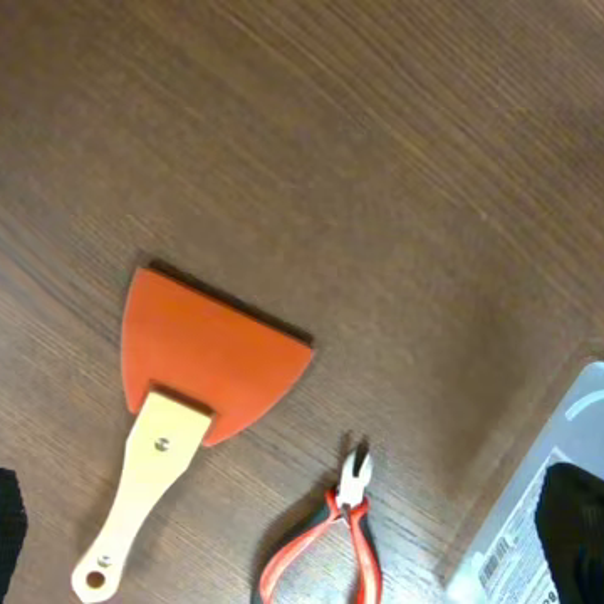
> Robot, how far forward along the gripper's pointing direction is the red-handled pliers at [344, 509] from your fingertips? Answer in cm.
14.6 cm
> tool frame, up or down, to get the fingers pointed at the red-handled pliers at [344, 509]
down
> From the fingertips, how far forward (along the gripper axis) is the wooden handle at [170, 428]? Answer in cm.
14.8 cm
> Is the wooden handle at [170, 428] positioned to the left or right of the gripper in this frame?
left
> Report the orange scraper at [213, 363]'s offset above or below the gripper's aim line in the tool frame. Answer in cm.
7.7 cm down
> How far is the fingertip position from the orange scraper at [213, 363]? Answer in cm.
18.5 cm
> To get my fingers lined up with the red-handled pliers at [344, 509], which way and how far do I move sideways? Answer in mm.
33 mm right
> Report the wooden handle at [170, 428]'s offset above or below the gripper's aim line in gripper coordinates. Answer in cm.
10.6 cm down
